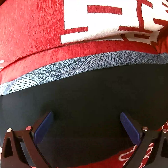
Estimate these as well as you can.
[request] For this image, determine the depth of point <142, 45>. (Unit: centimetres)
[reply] roughly 17.7 centimetres
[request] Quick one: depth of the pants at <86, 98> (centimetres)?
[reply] roughly 11.2 centimetres
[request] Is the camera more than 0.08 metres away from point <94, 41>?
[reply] yes
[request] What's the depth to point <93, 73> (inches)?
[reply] roughly 4.9 inches
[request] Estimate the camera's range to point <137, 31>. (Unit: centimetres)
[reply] roughly 12.9 centimetres
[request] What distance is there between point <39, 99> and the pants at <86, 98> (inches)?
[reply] roughly 3.1 inches
